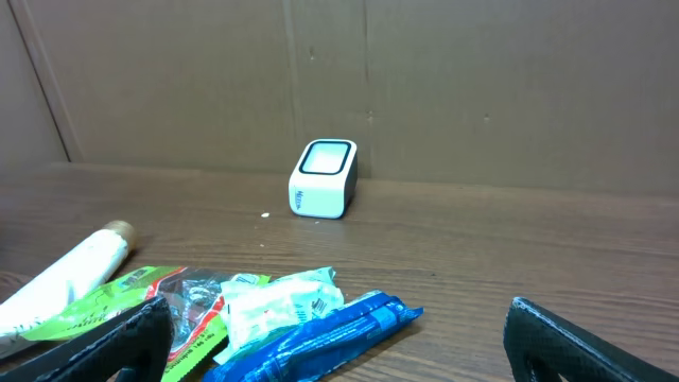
Shift needed to aim at the blue wrapper, excluding any forward motion? Give it in inches.
Left 1.0 inches, down 6.1 inches
whats the distance to the white tube from the gripper fingers
Give it in inches.
16.5 inches
What's the fingertip-to-target distance if the target is the green snack bag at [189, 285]? Give it in inches.
12.1 inches
How far in the gripper's pointing direction does the blue wrapper lie beyond the fingertips? Give it in inches.
4.5 inches
